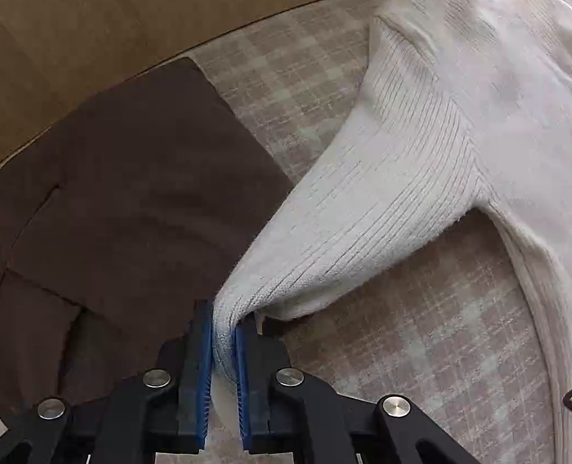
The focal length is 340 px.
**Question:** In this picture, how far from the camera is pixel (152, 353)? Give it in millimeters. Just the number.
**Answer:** 155

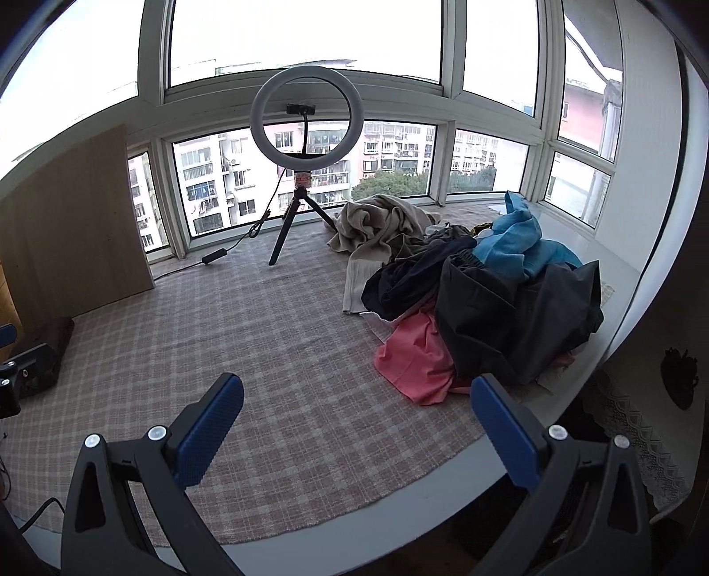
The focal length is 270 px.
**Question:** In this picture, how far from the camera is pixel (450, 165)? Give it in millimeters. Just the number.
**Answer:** 866

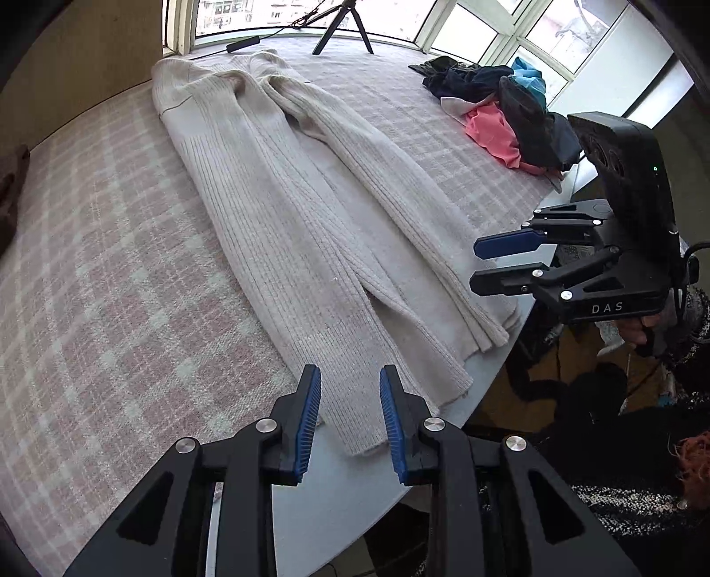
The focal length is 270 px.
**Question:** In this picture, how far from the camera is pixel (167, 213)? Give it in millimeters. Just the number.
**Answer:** 177

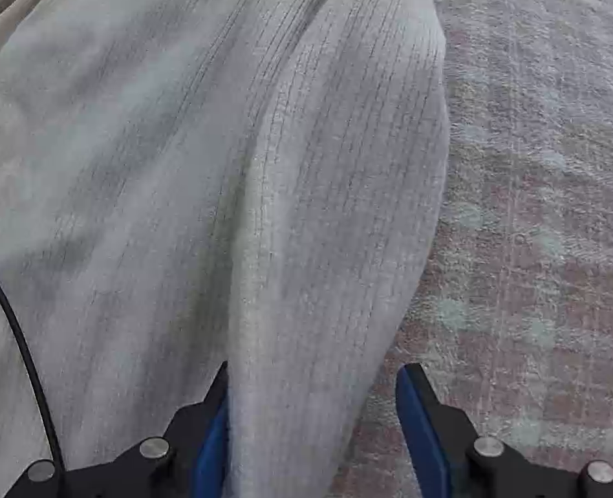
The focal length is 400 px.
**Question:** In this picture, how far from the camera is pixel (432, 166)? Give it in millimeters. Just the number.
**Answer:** 128

